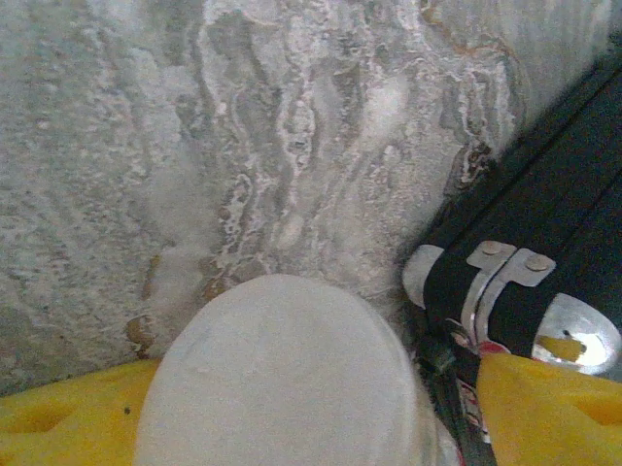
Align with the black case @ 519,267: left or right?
Looks like right.

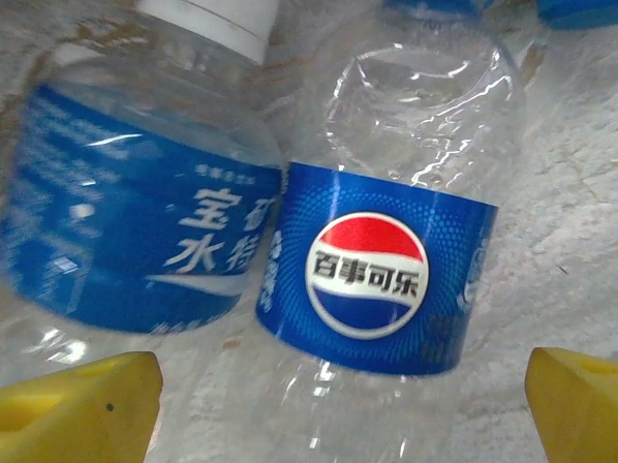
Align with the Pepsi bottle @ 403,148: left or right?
Looks like right.

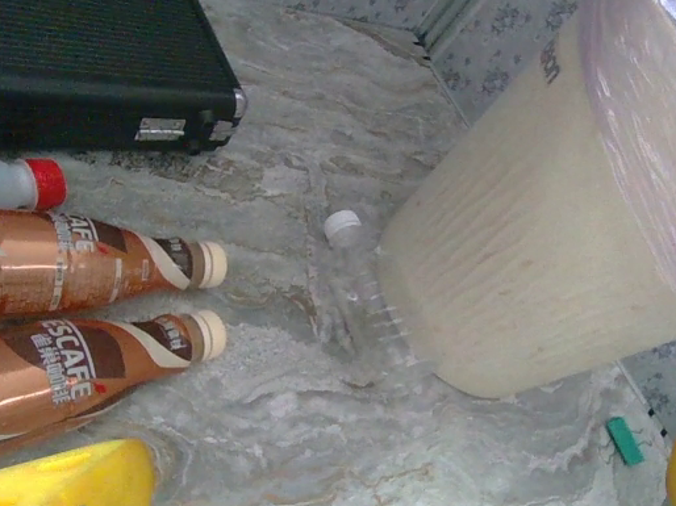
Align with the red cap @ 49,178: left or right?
Looks like left.

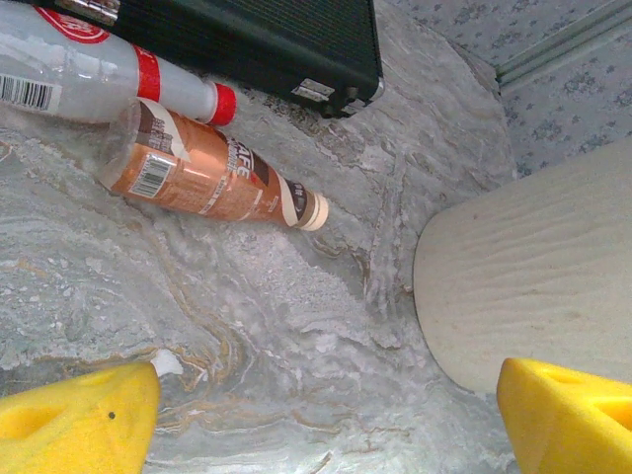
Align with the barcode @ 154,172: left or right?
Looks like left.

